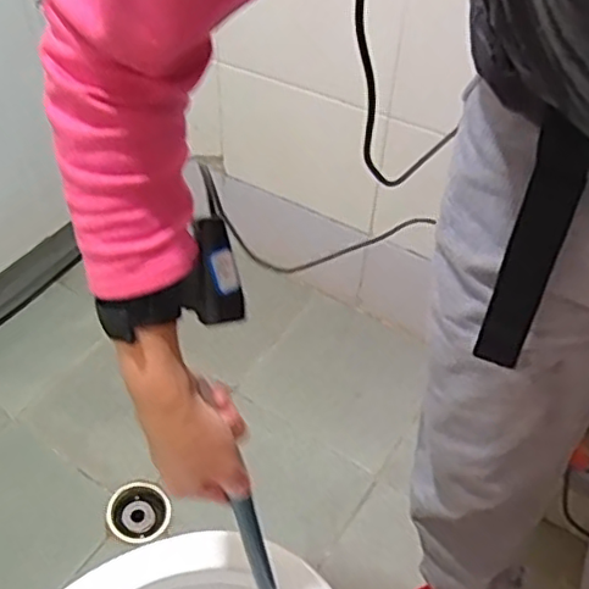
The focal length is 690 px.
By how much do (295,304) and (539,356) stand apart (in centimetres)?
85.3

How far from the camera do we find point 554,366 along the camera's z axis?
0.651 meters

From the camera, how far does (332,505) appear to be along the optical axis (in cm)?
123.4

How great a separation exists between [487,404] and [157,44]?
0.489 m

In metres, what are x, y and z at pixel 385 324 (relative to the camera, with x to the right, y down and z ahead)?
(0.170, 0.063, 1.459)

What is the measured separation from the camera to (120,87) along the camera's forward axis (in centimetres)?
34.1

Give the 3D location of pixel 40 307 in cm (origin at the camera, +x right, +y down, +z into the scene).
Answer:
(-59.1, 3.2, 153.1)

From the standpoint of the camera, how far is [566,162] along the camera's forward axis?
471 millimetres

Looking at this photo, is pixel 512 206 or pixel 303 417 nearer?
pixel 512 206

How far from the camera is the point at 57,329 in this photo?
1.449 meters

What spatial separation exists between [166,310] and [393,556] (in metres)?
0.880

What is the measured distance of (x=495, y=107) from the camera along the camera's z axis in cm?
52.2

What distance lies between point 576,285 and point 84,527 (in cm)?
92.6

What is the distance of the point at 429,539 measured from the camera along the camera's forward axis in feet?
2.999

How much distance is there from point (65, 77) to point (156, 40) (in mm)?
61

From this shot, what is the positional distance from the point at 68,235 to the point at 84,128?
1164 millimetres

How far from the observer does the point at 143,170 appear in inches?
14.56

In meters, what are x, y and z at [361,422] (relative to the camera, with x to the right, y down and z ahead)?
(0.113, 0.239, 1.337)

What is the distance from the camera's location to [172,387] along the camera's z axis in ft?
1.379
